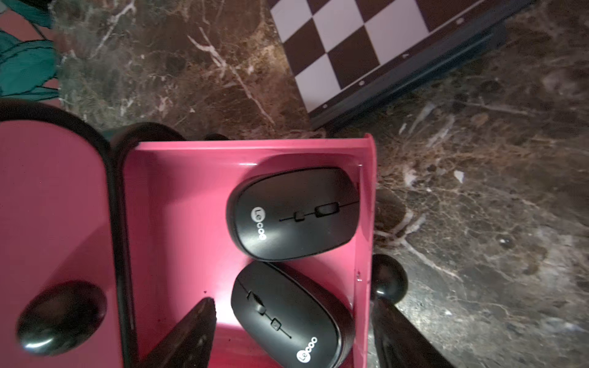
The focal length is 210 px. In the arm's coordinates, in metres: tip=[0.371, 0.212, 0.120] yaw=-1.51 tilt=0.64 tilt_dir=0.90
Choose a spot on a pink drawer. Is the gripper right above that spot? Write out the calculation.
Pink drawer: pixel (366, 222)
Going straight down, the gripper lands at: (337, 257)
Gap right in the picture ≈ 0.023 m
Gap up in the picture ≈ 0.031 m
Picture right, in the arm's axes = (cos(yaw), sin(yaw)) = (cos(-1.51), sin(-1.51)) = (0.061, -0.998)
Picture up, in the arm's axes = (-sin(yaw), cos(yaw)) = (0.998, 0.061)
Move = gap right × picture right + gap up × picture up = 0.023 × (0.061, -0.998) + 0.031 × (0.998, 0.061) = (0.032, -0.021) m
Target = tip + move = (0.371, 0.212) + (0.032, -0.021) = (0.403, 0.191) m
Distance to move = √(0.032² + (-0.021)²) = 0.038 m
Lined up (within 0.02 m)? 0.038 ≥ 0.02, so no
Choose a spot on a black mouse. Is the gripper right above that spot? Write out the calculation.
Black mouse: pixel (288, 322)
Going straight down, the gripper lands at: (337, 257)
Gap right in the picture ≈ -0.024 m
Gap up in the picture ≈ -0.038 m
Picture right, in the arm's axes = (cos(yaw), sin(yaw)) = (cos(-1.51), sin(-1.51)) = (0.061, -0.998)
Picture up, in the arm's axes = (-sin(yaw), cos(yaw)) = (0.998, 0.061)
Move = gap right × picture right + gap up × picture up = -0.024 × (0.061, -0.998) + (-0.038) × (0.998, 0.061) = (-0.039, 0.022) m
Target = tip + move = (0.371, 0.212) + (-0.039, 0.022) = (0.332, 0.234) m
Distance to move = √((-0.039)² + 0.022²) = 0.045 m
Lined up (within 0.02 m)? 0.045 ≥ 0.02, so no
